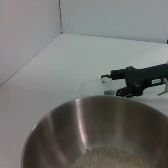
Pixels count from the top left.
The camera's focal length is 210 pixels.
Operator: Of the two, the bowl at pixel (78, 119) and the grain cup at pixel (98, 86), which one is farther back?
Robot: The grain cup.
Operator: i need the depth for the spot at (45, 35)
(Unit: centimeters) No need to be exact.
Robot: 72 cm.
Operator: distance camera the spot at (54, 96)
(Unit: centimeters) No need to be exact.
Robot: 51 cm.
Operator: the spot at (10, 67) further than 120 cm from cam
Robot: No.
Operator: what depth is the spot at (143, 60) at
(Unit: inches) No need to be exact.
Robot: 26 in.
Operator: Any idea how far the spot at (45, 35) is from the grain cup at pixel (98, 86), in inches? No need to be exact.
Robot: 12 in.
